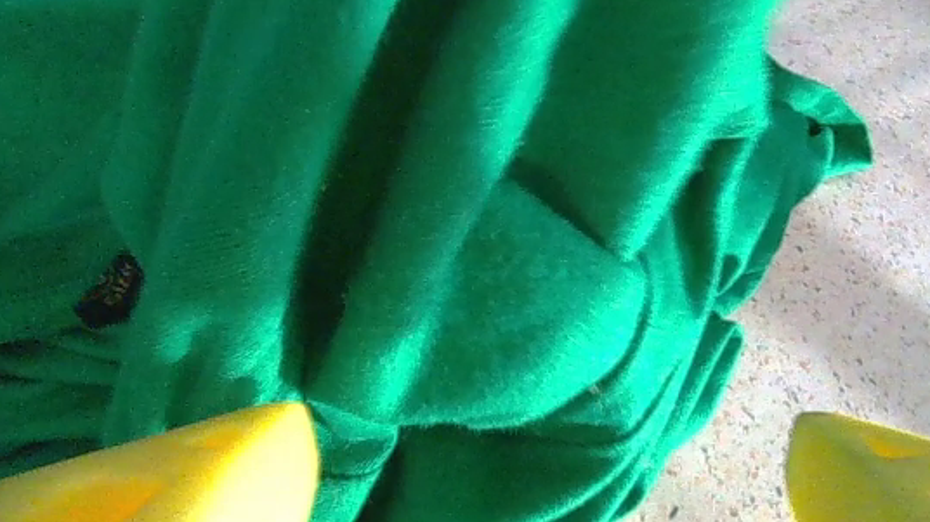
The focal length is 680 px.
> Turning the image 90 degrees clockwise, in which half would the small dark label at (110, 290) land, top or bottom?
top
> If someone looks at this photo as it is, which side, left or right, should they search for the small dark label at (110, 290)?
left
